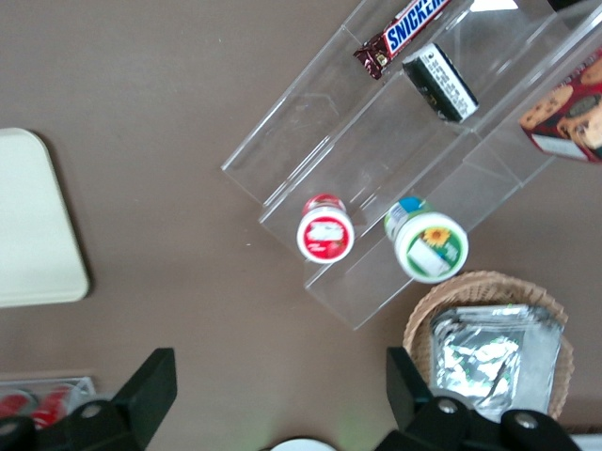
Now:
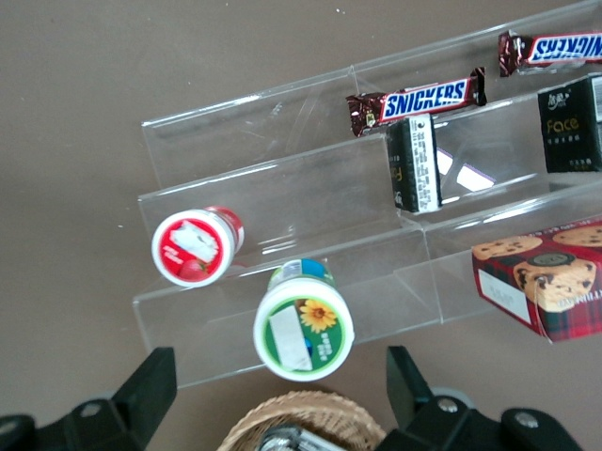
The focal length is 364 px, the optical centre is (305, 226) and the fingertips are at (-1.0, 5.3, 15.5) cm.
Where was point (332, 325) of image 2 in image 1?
[449, 236]
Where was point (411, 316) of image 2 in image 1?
[496, 193]
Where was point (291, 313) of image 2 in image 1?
[419, 243]
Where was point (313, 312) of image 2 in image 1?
[433, 235]
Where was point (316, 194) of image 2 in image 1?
[377, 146]
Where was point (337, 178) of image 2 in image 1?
[385, 125]
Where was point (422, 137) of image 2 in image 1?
[437, 64]
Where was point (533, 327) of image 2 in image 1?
[591, 160]
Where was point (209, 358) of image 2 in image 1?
[372, 296]
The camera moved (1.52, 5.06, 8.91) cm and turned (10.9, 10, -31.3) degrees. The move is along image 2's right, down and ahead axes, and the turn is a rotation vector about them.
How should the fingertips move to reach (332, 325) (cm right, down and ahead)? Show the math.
In image 1: (449, 236)
Lens distortion: small
Corrected for the turn = (449, 236) rotated by (-10.9, -10, 31.3) degrees = (343, 358)
Shift in y = 358 - 325 = 33 px
Pixels from centre = 358 - 226 = 132 px
Depth = (focal length × move down - pixels from centre × move ahead) / shift = (364 × 5.06 - 132 × 8.91) / 33 = (1841.84 - 1176.12) / 33 = 665.72 / 33 = 20.2 cm
Right of the camera = (x - centre x) × depth / focal length = (332 - 305) × 20.2 / 364 = 1.5 cm
Down from the camera = (y - centre y) × depth / focal length = (325 - 226) × 20.2 / 364 = 5.5 cm
From the fingertips = (right, down, depth) - fingertips = (1.5, 5.5, 20.2) - (-1.0, 5.3, 15.5) = (2.5, 0.2, 4.7) cm
Between the fingers? no
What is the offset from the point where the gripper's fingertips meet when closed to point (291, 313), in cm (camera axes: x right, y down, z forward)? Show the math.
In image 1: (419, 243)
Lens distortion: small
Corrected for the turn = (419, 243) rotated by (-10.9, -10, 31.3) degrees = (314, 350)
Shift in y = 350 - 313 = 37 px
Pixels from centre = 350 - 226 = 124 px
Depth = (focal length × move down - pixels from centre × move ahead) / shift = (364 × 5.06 - 124 × 8.91) / 37 = (1841.84 - 1104.84) / 37 = 737 / 37 = 19.9 cm
Right of the camera = (x - centre x) × depth / focal length = (291 - 305) × 19.9 / 364 = -0.8 cm
Down from the camera = (y - centre y) × depth / focal length = (313 - 226) × 19.9 / 364 = 4.8 cm
From the fingertips = (right, down, depth) - fingertips = (-0.8, 4.8, 19.9) - (-1.0, 5.3, 15.5) = (0.2, -0.5, 4.4) cm
Between the fingers? no
